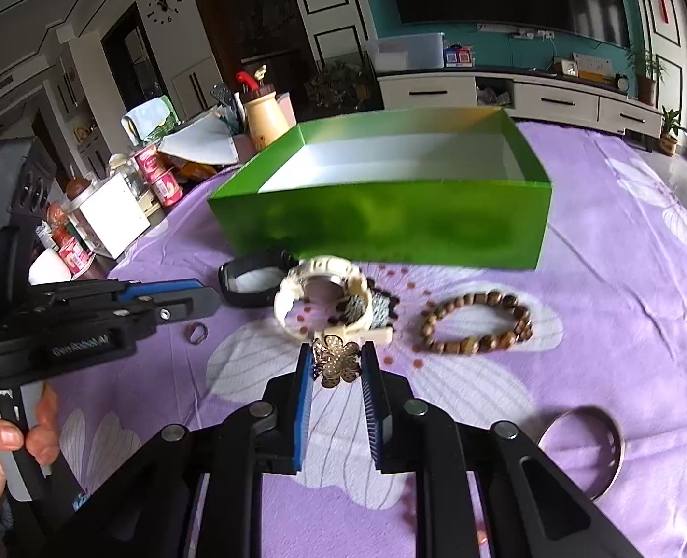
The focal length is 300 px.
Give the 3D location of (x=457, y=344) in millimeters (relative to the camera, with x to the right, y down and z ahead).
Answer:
(67, 39, 164)

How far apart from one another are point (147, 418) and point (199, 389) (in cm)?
5.5

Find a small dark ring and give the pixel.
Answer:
[195,333]

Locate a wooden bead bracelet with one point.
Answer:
(477, 322)

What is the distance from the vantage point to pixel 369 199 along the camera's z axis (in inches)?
7.70

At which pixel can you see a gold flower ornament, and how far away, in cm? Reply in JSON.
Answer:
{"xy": [338, 361], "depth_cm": 12.2}

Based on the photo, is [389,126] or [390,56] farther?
[390,56]

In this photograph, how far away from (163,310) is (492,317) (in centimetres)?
19.8

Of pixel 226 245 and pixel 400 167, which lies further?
pixel 400 167

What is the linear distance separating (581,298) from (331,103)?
6.778ft

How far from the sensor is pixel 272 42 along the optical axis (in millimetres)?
2750

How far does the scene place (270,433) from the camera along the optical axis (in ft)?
0.222

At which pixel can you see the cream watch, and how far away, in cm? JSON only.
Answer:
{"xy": [325, 300], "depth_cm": 22.1}

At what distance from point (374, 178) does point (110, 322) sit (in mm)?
321

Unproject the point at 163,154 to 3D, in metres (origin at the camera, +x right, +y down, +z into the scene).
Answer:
(-0.341, -0.237, 0.454)

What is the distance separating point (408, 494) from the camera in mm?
117

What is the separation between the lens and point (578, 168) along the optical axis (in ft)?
0.933

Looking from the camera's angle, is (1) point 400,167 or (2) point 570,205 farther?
(1) point 400,167

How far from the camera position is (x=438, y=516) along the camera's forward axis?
0.125 ft

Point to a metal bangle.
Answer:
(585, 450)

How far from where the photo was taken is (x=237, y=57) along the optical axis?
2.090 meters

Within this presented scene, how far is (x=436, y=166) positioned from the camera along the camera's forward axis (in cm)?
33.8
